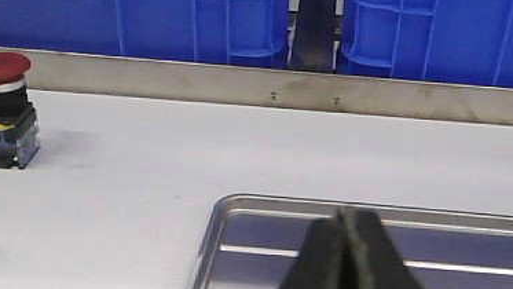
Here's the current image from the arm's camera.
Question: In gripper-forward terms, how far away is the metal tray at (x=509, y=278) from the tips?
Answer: 25 cm.

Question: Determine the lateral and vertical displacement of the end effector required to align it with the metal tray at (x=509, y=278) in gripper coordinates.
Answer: 10 cm to the right; 19 cm down.

